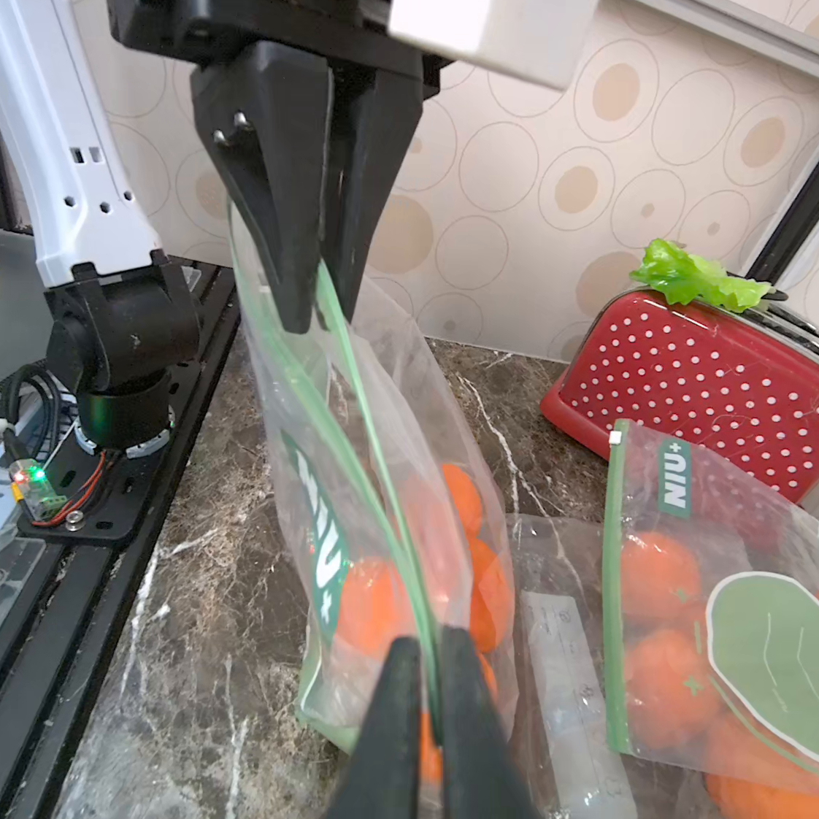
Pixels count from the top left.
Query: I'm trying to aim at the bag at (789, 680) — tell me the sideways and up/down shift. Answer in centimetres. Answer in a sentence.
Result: The move is 22.4 centimetres to the right and 20.8 centimetres down.
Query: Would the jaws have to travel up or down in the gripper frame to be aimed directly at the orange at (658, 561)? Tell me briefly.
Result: The gripper should go down.
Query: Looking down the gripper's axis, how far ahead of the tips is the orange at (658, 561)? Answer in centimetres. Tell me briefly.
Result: 20.7 centimetres more.
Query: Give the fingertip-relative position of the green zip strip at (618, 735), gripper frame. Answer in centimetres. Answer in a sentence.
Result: It needs 10.7 centimetres to the right, 21.0 centimetres down and 10.5 centimetres forward.
